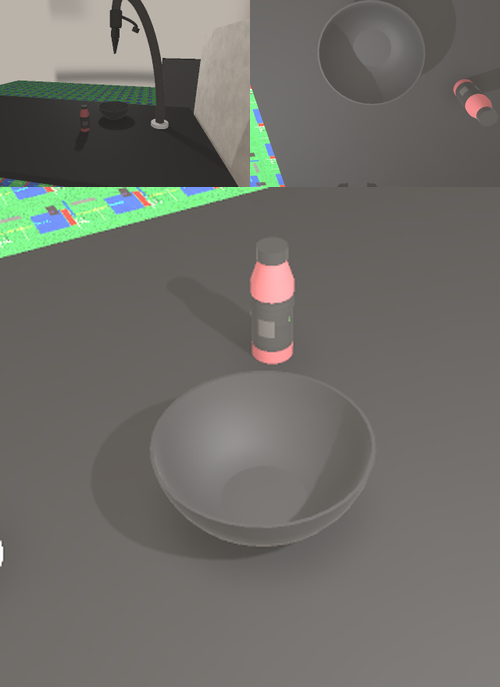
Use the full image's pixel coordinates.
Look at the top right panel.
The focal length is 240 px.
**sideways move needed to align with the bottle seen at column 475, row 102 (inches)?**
7.1 to the right

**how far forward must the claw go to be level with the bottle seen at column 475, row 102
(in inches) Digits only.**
10.5

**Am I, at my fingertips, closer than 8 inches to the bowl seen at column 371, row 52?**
no

